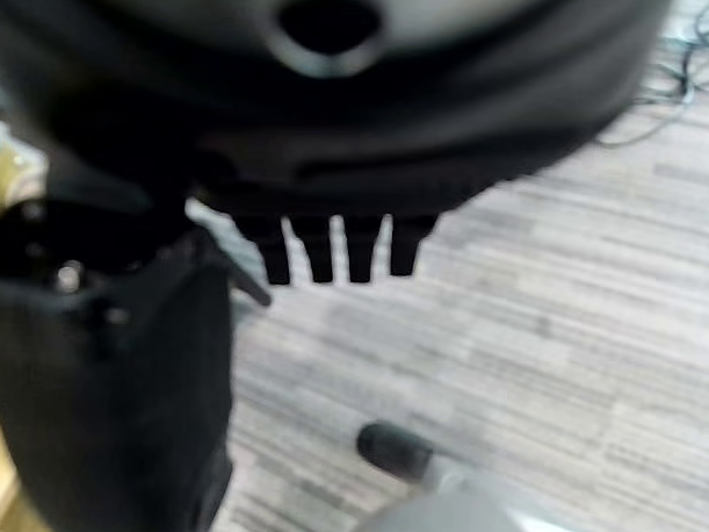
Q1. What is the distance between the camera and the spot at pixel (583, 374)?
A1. 20.1 in

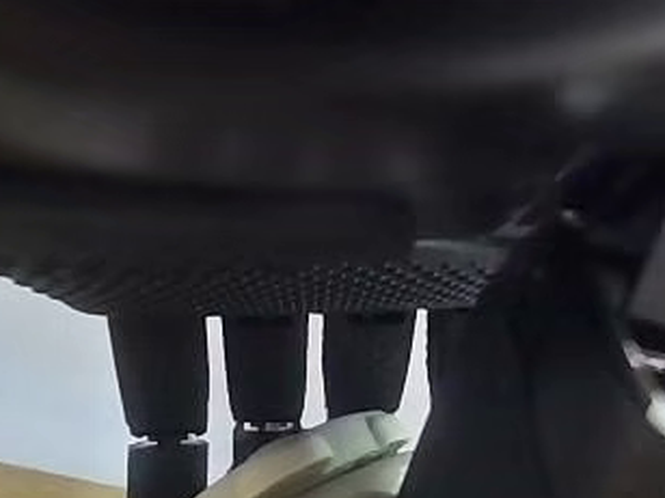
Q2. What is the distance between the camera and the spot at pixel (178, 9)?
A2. 2.1 in

